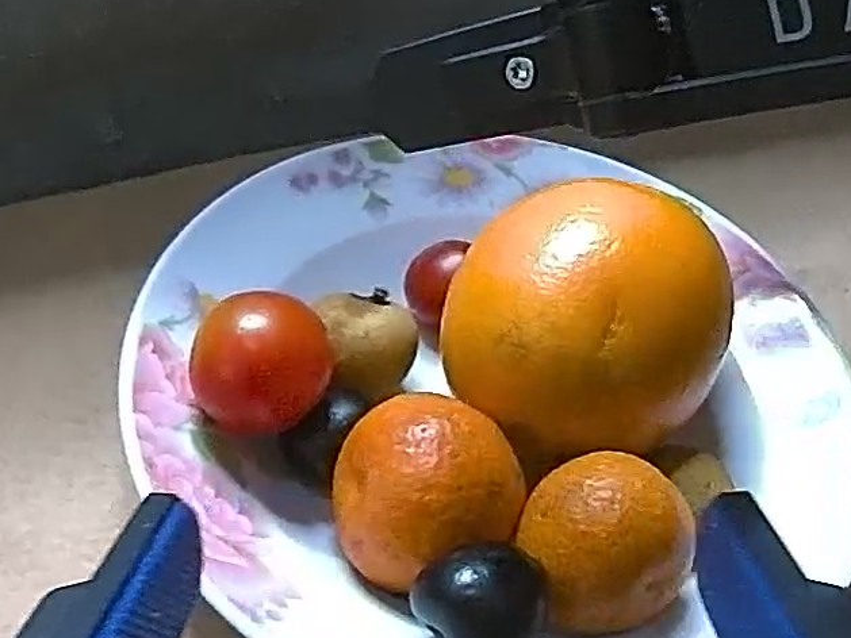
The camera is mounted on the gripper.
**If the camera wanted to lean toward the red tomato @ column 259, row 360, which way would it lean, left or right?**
Left

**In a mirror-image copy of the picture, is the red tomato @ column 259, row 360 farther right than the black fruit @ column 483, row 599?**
Yes

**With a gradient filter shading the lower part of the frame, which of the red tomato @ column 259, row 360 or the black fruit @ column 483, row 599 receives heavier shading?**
The black fruit

